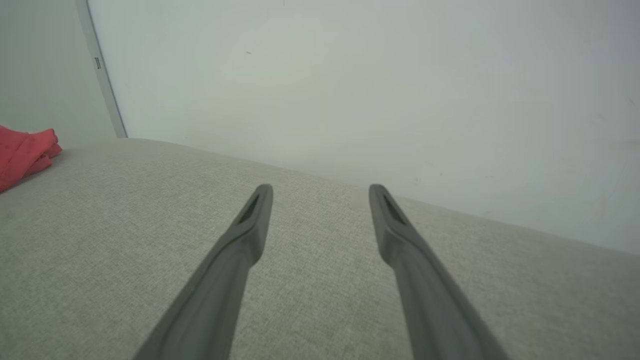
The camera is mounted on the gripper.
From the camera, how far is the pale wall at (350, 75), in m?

0.445 meters

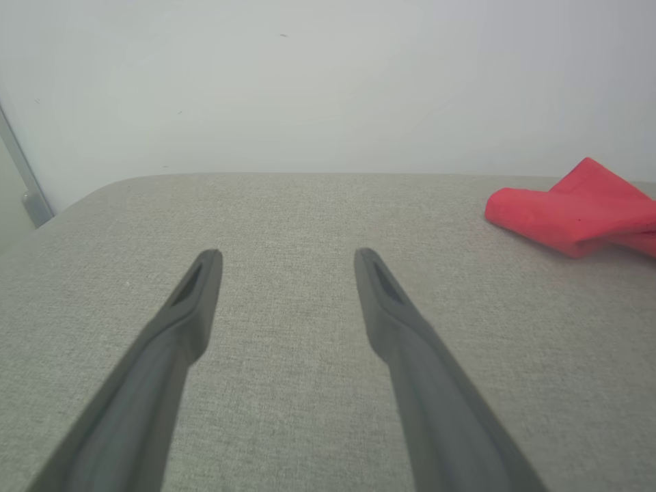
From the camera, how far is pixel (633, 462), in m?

0.173 meters

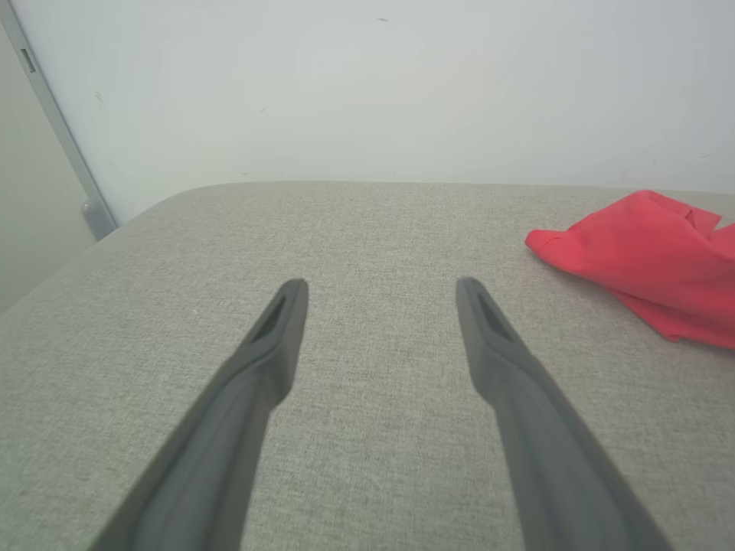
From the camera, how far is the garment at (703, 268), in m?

0.175 meters

